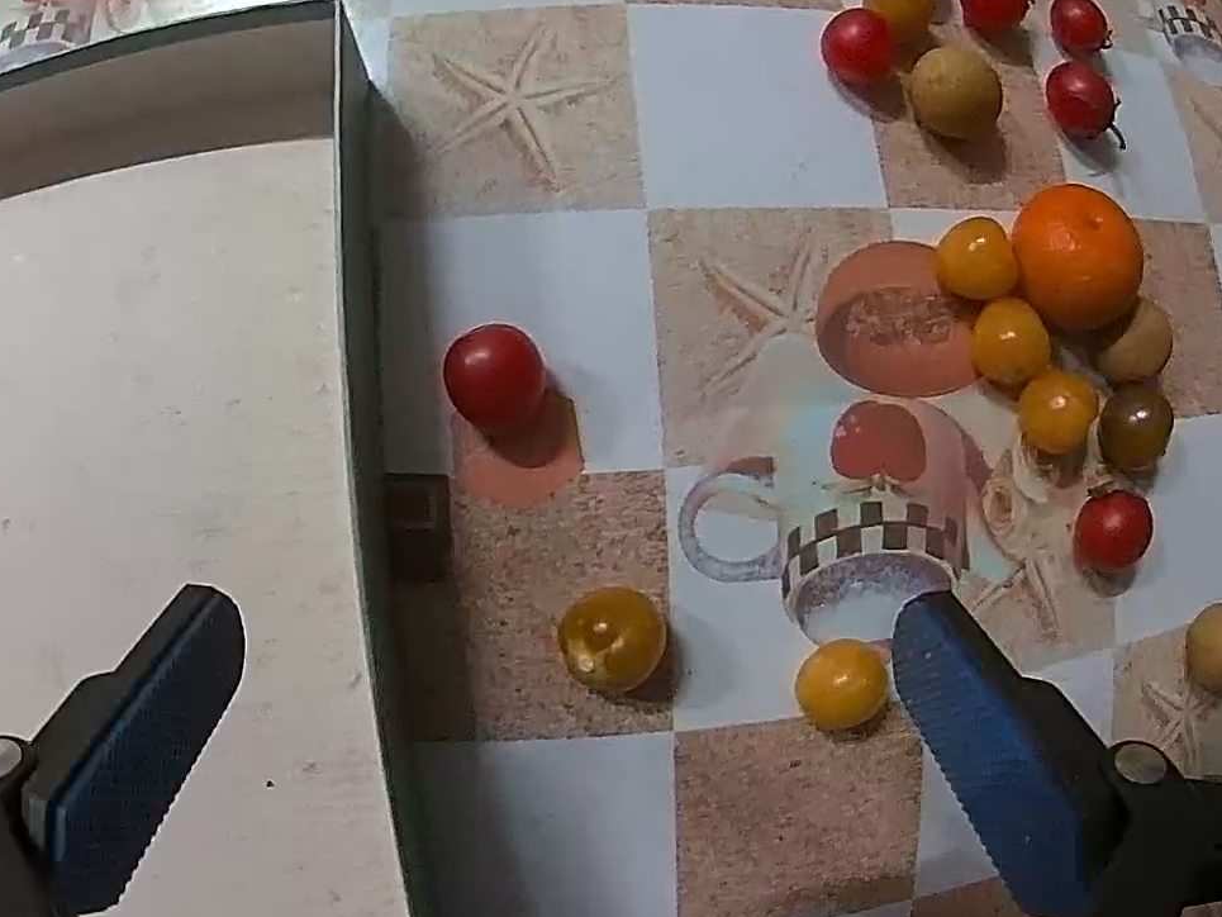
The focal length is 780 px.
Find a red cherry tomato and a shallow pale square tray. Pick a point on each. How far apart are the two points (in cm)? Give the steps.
Red cherry tomato: pixel (495, 375), depth ≈ 16.6 cm
Shallow pale square tray: pixel (66, 357), depth ≈ 18.0 cm
Offset across the image ≈ 12.0 cm
Depth offset = 18.0 − 16.6 = 1.4 cm
Total distance = √(offset across the image² + depth offset²) = √(12.0² + 1.4²) = 12.1 cm
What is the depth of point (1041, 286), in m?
0.170
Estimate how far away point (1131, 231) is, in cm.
16.1
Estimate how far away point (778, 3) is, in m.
0.204
